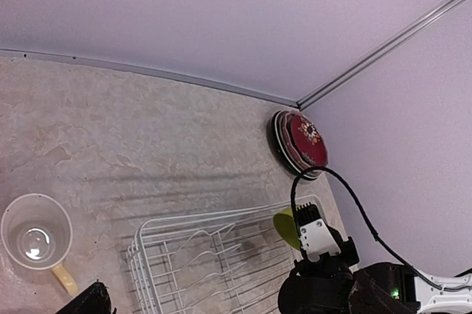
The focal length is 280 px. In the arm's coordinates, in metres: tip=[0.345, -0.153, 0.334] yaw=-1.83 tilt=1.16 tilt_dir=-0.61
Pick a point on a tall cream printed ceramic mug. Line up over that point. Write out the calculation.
Tall cream printed ceramic mug: pixel (37, 230)
Where the gripper would land: (79, 305)
Gap right in the image ~ -0.076 m
Gap up in the image ~ 0.085 m
Image right, in the arm's axes = (cos(yaw), sin(yaw)) = (cos(-1.83), sin(-1.83)) = (-0.256, -0.967)
Image up, in the arm's axes = (-sin(yaw), cos(yaw)) = (0.967, -0.256)
Move = gap right * image right + gap up * image up = -0.076 * (-0.256, -0.967) + 0.085 * (0.967, -0.256) = (0.102, 0.052) m
Target = tip + move = (0.345, -0.153) + (0.102, 0.052) = (0.447, -0.101) m
Length of the move = sqrt(0.102**2 + 0.052**2) = 0.114 m
Lined up already (within 0.02 m)? 0.114 >= 0.02, so no
